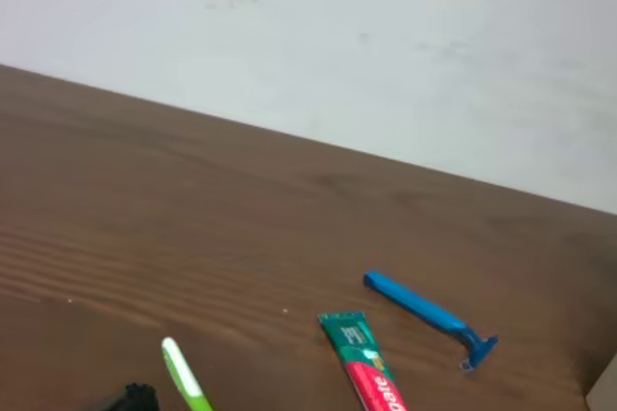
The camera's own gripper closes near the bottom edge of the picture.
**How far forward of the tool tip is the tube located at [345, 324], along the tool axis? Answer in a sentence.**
The fingertips would draw even with the tube located at [345, 324] after a forward move of 20.2 cm.

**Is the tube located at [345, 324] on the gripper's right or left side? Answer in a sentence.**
The side of the gripper that the tube located at [345, 324] is on is the left.

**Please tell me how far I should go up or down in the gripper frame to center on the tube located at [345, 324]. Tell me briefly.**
Go 13.1 cm down.

